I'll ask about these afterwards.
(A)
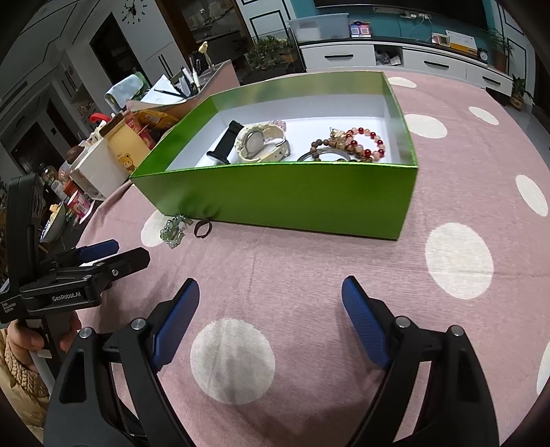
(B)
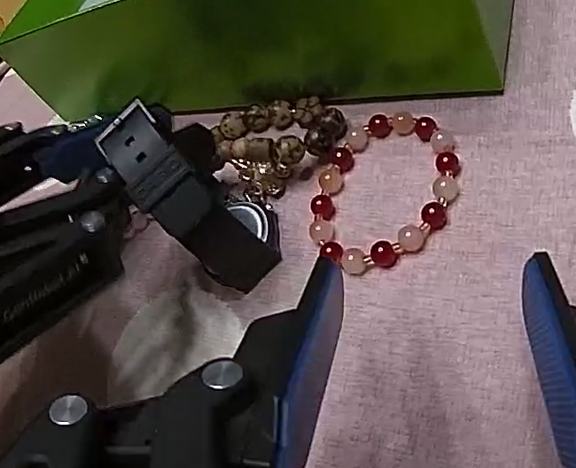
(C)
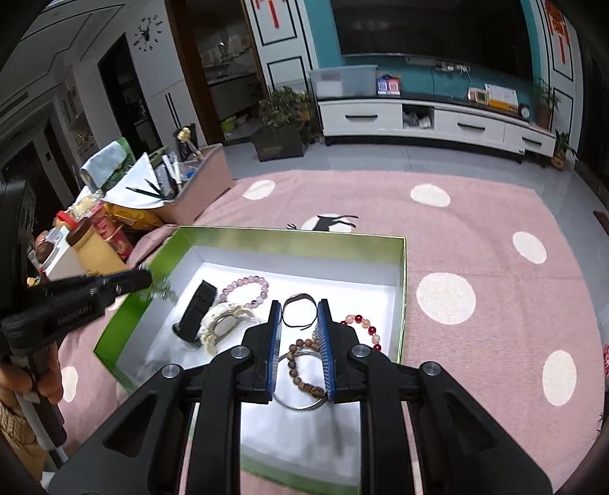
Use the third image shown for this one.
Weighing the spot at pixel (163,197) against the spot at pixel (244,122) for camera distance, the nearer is the spot at pixel (163,197).
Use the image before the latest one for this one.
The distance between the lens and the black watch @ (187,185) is 16.5cm.
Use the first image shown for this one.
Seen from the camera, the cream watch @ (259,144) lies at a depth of 26.3cm.
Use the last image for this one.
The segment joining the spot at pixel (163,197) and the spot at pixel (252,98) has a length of 366.5cm.
